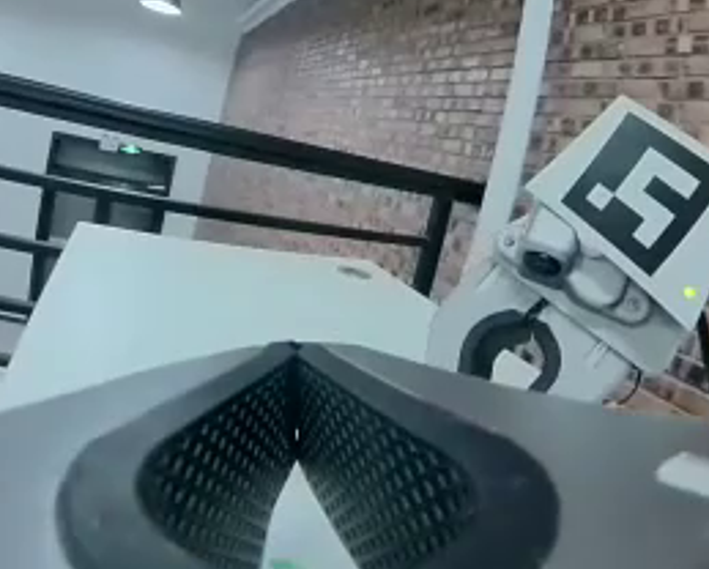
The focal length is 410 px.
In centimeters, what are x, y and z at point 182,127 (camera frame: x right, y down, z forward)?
(-44.2, -38.7, 94.3)

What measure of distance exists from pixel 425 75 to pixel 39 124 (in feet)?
17.726

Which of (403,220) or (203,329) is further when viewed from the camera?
(403,220)

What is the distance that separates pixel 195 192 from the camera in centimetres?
620.2

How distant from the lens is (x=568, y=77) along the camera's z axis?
1.187 metres

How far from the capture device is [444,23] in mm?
1671

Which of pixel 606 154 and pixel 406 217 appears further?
pixel 406 217

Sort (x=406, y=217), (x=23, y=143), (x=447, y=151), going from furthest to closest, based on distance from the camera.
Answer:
(x=23, y=143), (x=406, y=217), (x=447, y=151)

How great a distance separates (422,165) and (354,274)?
116.8 centimetres

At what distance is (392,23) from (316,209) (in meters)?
1.287

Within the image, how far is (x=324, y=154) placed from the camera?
1.172 m

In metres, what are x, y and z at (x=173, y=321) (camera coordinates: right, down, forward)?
(-0.197, 0.048, 0.445)

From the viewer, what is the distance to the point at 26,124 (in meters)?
4.243

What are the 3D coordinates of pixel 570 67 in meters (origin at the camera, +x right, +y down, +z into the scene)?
(0.738, -0.660, 1.171)

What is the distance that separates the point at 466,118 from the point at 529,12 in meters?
0.546

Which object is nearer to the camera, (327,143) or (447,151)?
(447,151)

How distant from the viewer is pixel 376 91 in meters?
2.156

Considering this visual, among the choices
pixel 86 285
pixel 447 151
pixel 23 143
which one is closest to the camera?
pixel 86 285

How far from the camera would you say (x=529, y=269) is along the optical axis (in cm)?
20.0

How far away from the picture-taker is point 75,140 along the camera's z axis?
4941 millimetres

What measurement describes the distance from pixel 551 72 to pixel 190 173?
5.898 metres

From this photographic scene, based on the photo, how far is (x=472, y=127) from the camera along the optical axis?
5.168 ft

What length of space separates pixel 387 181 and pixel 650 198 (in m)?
1.174
